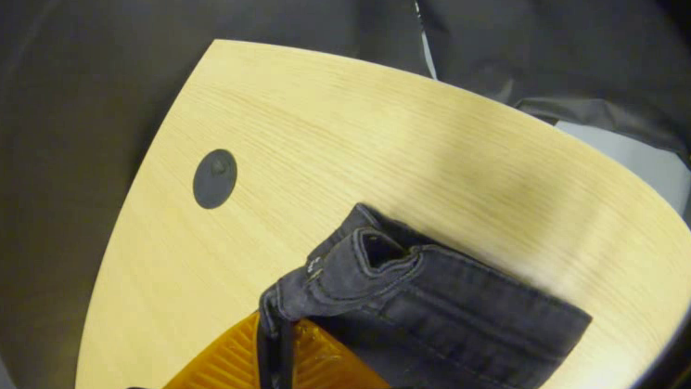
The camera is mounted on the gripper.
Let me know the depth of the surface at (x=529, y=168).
0.137 metres from the camera.
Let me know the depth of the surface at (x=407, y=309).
0.136 metres from the camera.
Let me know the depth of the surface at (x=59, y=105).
0.171 metres from the camera.
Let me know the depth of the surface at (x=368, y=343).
0.135 metres from the camera.
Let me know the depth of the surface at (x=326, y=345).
0.108 metres from the camera.
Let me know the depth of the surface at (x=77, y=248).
0.254 metres from the camera.
